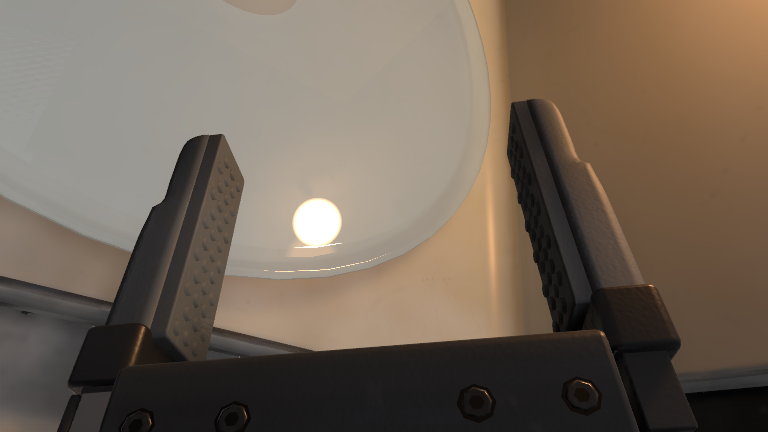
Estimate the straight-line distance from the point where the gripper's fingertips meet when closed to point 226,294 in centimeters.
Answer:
7.9

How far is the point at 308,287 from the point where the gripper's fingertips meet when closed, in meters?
0.082

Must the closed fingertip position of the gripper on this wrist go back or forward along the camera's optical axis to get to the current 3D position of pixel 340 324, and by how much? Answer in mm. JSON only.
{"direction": "forward", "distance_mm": 67}

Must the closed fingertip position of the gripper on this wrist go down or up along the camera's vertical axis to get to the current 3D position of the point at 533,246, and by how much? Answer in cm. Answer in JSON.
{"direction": "down", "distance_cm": 2.5}

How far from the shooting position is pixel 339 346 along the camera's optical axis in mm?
193

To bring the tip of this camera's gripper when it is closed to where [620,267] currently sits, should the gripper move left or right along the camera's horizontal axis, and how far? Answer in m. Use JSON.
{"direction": "right", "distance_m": 0.044}

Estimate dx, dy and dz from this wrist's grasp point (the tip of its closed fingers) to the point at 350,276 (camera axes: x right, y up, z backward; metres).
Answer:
(-0.010, -0.043, -0.078)

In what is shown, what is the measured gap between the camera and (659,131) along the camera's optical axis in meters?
0.222

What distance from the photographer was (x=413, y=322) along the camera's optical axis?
0.219 m

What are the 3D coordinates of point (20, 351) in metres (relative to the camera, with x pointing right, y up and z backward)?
(-0.118, -0.044, -0.166)

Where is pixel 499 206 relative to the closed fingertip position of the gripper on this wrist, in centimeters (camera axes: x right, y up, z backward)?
(6.7, -1.3, -15.1)

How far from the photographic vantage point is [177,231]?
10.4cm

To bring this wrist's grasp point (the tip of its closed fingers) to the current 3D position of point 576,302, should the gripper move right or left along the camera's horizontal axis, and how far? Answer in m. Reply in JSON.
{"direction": "right", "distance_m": 0.035}

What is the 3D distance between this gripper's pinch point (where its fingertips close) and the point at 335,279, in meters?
0.086

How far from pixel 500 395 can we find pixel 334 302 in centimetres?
13.8

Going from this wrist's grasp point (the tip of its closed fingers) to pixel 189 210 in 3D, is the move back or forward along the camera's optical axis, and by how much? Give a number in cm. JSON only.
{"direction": "back", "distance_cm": 2.1}

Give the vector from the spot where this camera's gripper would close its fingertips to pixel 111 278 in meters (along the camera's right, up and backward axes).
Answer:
(-0.077, -0.037, -0.023)

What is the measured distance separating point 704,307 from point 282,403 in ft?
0.567

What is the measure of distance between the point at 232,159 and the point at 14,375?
0.354 feet

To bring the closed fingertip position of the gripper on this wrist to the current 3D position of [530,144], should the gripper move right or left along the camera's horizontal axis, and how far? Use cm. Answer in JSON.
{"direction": "right", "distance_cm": 3.5}
